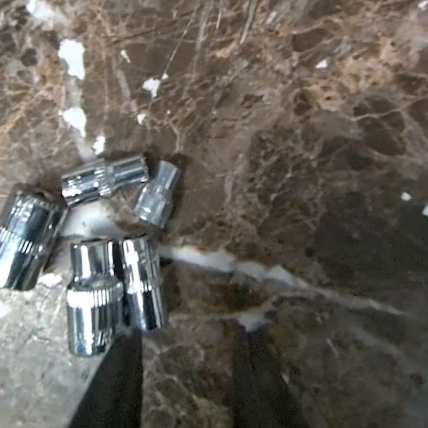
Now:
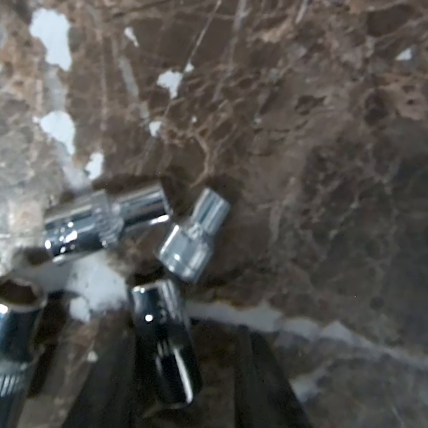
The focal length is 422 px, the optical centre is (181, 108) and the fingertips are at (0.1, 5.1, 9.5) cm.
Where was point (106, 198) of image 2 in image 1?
[104, 163]
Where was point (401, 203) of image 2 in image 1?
[325, 174]
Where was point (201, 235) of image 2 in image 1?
[162, 193]
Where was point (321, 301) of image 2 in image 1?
[266, 249]
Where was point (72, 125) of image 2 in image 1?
[84, 116]
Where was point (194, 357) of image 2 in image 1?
[166, 289]
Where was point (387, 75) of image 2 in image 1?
[309, 79]
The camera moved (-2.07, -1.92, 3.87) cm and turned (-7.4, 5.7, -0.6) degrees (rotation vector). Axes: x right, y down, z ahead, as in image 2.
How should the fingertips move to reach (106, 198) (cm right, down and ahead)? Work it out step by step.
In image 1: (104, 163)
Lens distortion: small
Corrected for the turn = (104, 163) rotated by (7.4, -5.7, 0.6) degrees = (60, 108)
Disparity in y = 108 − 198 = -90 px
Pixels from centre = 108 − 108 = 0 px
Depth = (focal length × move down − pixels from centre × move ahead) ÷ disparity = (422 × (-1.92) − 0 × 3.87) ÷ (-90) = (-810.24 − 0) ÷ (-90) = -810.24 ÷ (-90) = 9.0 cm
Right of the camera = (x − centre x) × depth ÷ focal length = (106 − 181) × 9.0 ÷ 422 = -1.6 cm
Down from the camera = (y − centre y) × depth ÷ focal length = (198 − 108) × 9.0 ÷ 422 = 1.9 cm
From the fingertips = (right, down, depth) − fingertips = (-1.6, 1.9, 9.0) − (0.1, 5.1, 9.5) = (-1.7, -3.2, -0.5) cm
Between the fingers? no
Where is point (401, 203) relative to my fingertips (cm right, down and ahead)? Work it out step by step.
In image 1: (325, 174)
Lens distortion: small
Corrected for the turn = (325, 174) rotated by (7.4, -5.7, 0.6) degrees = (278, 119)
Disparity in x = 278 − 401 = -123 px
Pixels from centre = 278 − 181 = 97 px
Depth = (focal length × move right − pixels from centre × move ahead) ÷ disparity = (422 × (-2.07) − 97 × 3.87) ÷ (-123) = (-873.54 − 375.39) ÷ (-123) = -1248.93 ÷ (-123) = 10.2 cm
Right of the camera ≈ 5.3 cm
Down from the camera ≈ 2.1 cm
From the fingertips = (right, down, depth) − fingertips = (5.3, 2.1, 10.2) − (0.1, 5.1, 9.5) = (5.2, -3.0, 0.7) cm
Between the fingers? no
